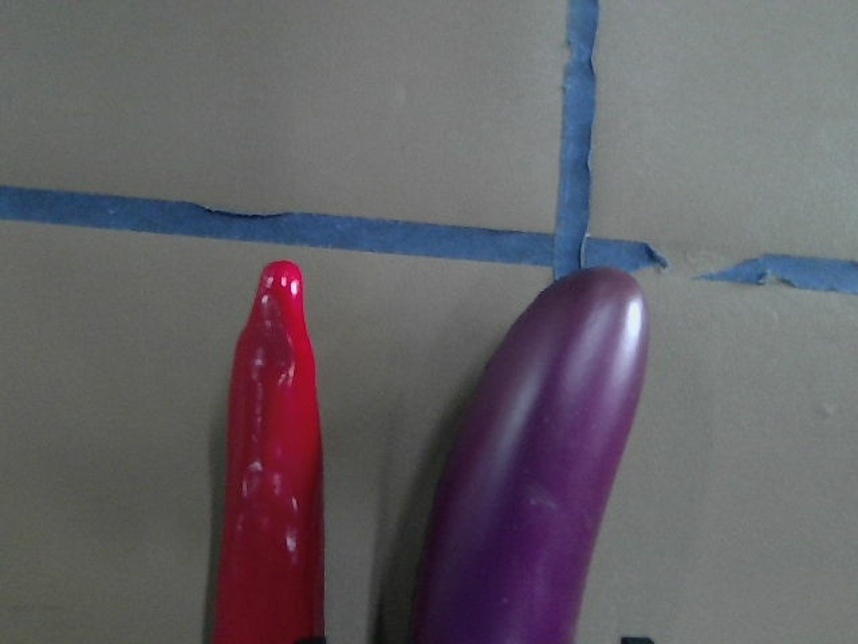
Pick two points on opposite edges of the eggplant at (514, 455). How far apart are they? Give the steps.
True size: about 4.0 cm
Opposite edges: (457, 440), (612, 483)
Apparent size = sqrt((612 - 457)^2 + (483 - 440)^2) = 161 px
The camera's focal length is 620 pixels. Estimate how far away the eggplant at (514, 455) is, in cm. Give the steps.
Distance = focal length * true size / apparent size = 620 * 4.0 / 161 = 15.4 cm
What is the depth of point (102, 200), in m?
0.182
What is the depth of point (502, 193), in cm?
18.6
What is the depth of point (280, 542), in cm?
15.8
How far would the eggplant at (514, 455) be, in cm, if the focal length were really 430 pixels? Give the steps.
Distance = focal length * true size / apparent size = 430 * 4.0 / 161 = 10.7 cm
